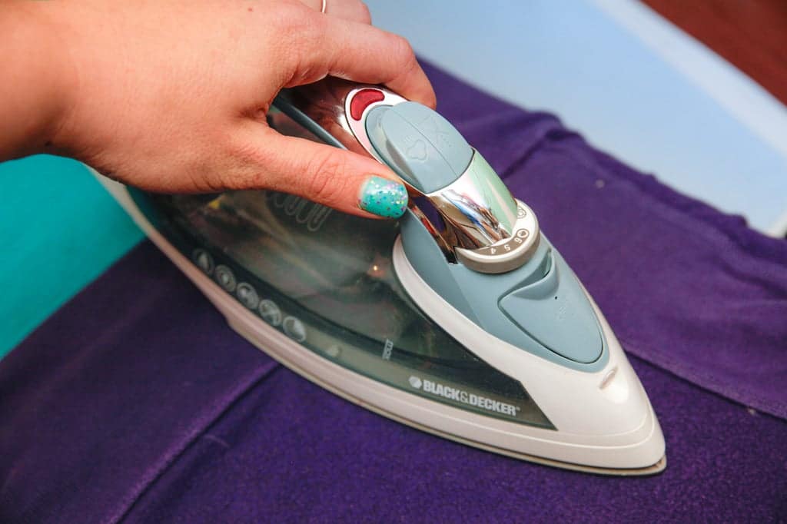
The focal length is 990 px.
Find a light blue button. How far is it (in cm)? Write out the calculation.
Position in the image: (419, 144)
Endpoints: (369, 112), (461, 173)
Span in pixels = √((461 − 369)² + (173 − 112)²) = 110 px
Actual span ≈ 3.8 cm
Depth = focal length × actual span ÷ span in pixels = 990 × 3.8 ÷ 110 = 34.2 cm
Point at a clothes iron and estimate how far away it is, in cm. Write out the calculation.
Position in the image: (416, 294)
Endpoints: (104, 180), (663, 439)
Span in pixels = √((663 − 104)² + (439 − 180)²) = 616 px
Actual span ≈ 23.0 cm
Depth = focal length × actual span ÷ span in pixels = 990 × 23.0 ÷ 616 = 37.0 cm
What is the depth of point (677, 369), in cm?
41.0
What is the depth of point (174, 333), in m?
0.439
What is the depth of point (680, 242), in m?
0.453
